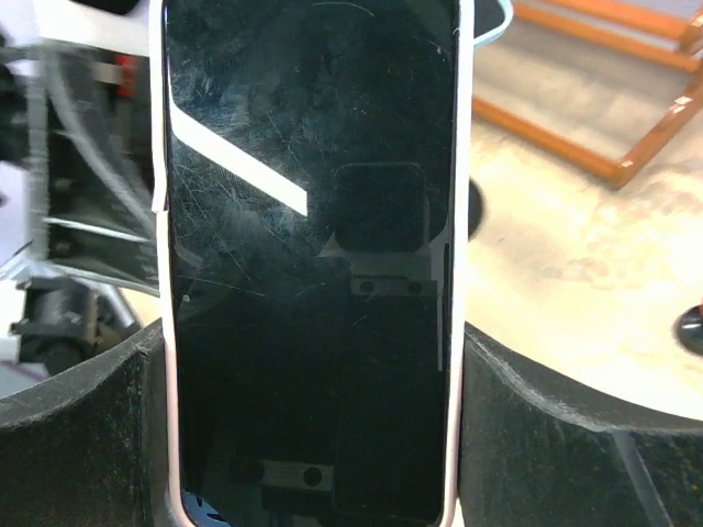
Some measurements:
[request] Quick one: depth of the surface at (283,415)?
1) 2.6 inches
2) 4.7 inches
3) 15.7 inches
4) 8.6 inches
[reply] 2
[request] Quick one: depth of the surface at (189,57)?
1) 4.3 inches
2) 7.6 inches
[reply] 1
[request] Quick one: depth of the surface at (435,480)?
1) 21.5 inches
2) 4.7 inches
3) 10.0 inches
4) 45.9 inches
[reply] 2
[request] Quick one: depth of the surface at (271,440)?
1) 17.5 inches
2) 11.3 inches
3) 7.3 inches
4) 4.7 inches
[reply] 4
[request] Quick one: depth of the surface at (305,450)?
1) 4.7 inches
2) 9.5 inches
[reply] 1
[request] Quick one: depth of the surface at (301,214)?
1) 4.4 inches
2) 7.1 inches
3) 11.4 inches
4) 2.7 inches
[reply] 1
